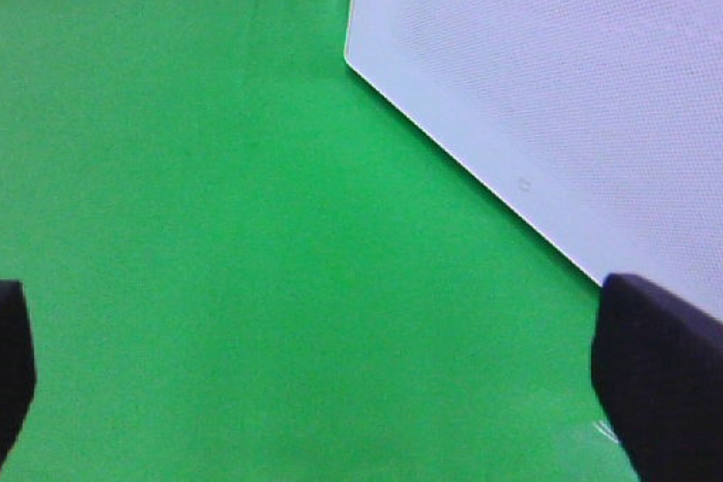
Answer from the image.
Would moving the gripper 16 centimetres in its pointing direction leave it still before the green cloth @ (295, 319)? yes
